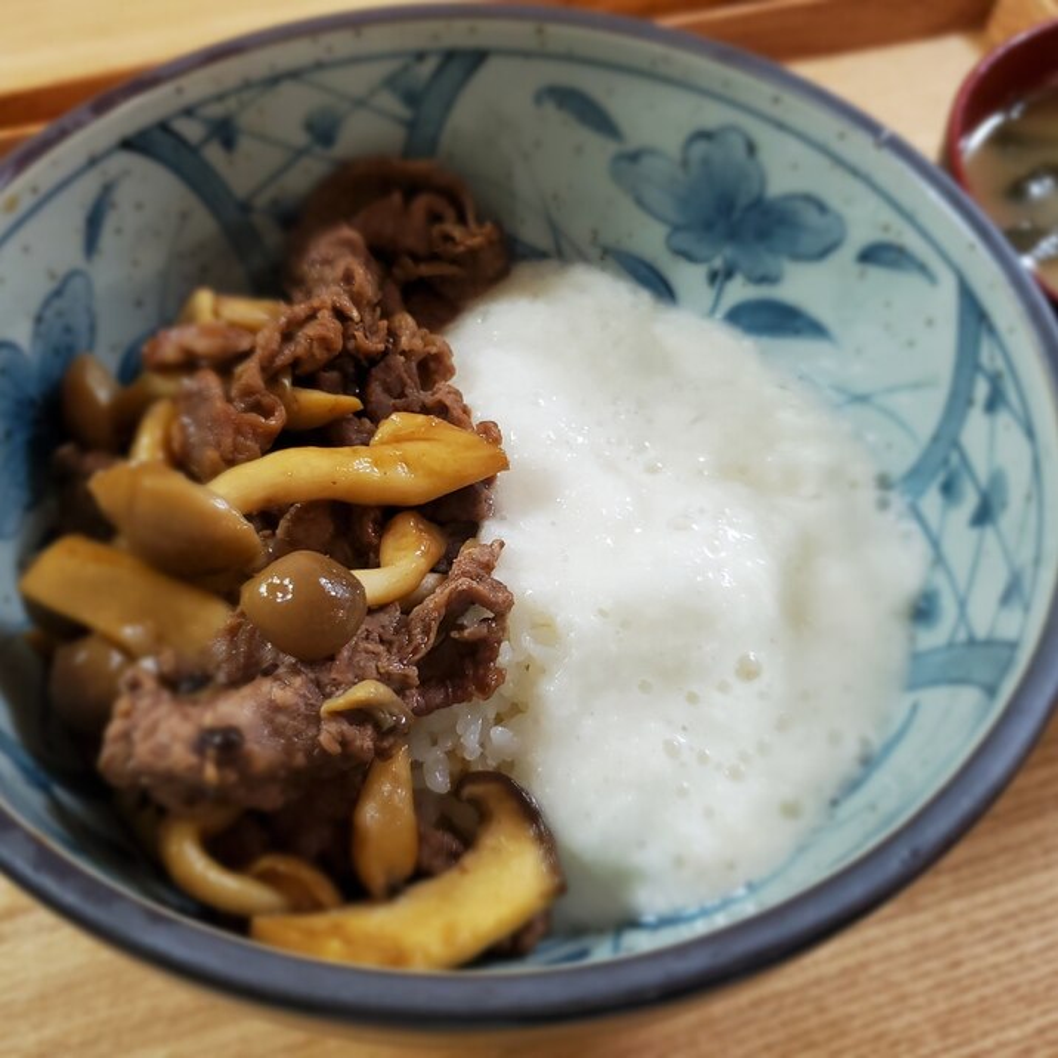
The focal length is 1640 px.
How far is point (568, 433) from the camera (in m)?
0.31
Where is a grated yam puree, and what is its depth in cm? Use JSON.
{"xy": [671, 594], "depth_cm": 29.1}
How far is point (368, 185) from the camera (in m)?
0.34
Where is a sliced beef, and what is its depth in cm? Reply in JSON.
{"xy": [288, 696], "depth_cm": 25.0}
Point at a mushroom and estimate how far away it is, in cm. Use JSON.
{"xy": [442, 899], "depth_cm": 25.3}
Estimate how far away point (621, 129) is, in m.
0.35
